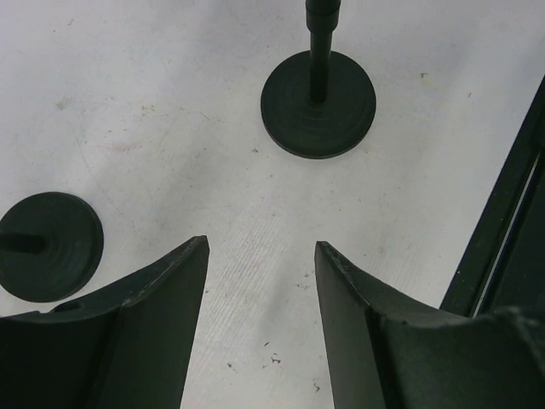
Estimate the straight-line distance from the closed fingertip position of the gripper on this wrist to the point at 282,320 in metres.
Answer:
0.182

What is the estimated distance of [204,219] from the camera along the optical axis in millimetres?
332

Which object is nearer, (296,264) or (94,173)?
(296,264)

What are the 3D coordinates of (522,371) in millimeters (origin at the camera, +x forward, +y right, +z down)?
(31, 24, 15)

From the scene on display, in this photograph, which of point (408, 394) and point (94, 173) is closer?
point (408, 394)

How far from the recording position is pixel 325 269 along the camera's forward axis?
0.121 metres

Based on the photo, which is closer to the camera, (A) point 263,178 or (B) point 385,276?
(B) point 385,276

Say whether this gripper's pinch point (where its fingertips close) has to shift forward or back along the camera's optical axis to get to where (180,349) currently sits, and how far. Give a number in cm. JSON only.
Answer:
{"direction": "back", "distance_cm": 3.7}

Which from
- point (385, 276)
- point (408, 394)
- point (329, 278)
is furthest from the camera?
point (385, 276)

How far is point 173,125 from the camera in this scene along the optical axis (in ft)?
1.159

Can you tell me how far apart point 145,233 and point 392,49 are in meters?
0.320

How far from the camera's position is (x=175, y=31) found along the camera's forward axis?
37.5 cm

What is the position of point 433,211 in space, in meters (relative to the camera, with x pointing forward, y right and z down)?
(0.317, 0.155, 0.003)

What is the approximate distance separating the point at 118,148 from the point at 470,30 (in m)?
0.392

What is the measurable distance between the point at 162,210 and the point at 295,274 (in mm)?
147

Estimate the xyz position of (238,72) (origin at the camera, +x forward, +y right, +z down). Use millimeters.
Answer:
(359, -34, -147)

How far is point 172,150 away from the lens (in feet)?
1.142

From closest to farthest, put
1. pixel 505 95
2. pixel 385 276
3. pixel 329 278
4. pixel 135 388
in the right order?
1. pixel 135 388
2. pixel 329 278
3. pixel 385 276
4. pixel 505 95

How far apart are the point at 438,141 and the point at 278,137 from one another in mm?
160

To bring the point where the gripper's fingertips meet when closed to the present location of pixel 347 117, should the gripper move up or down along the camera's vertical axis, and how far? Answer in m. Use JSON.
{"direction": "up", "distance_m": 0.107}

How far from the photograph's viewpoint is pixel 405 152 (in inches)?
12.99

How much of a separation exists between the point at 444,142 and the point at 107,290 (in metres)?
0.334

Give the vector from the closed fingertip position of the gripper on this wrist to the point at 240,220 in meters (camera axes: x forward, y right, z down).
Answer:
(0.180, -0.025, -0.005)

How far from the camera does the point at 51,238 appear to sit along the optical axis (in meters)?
0.322

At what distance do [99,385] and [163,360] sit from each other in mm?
33

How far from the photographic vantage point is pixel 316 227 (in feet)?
1.058

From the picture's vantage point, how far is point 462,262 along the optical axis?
0.310m
